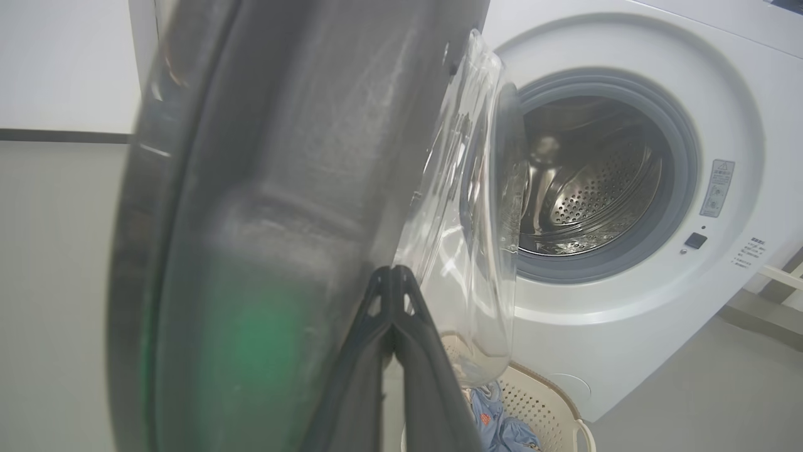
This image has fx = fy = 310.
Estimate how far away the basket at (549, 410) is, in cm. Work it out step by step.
True size ≈ 8.9 cm
Edge pixels: (531, 428), (565, 395)
Size in the image = √((565 - 531)² + (428 - 395)²) = 47 px
Depth = focal length · true size / size in the image = 310 · 8.9 / 47 = 58.7 cm
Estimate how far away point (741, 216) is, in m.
0.399
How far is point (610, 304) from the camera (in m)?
0.529
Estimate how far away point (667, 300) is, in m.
0.488
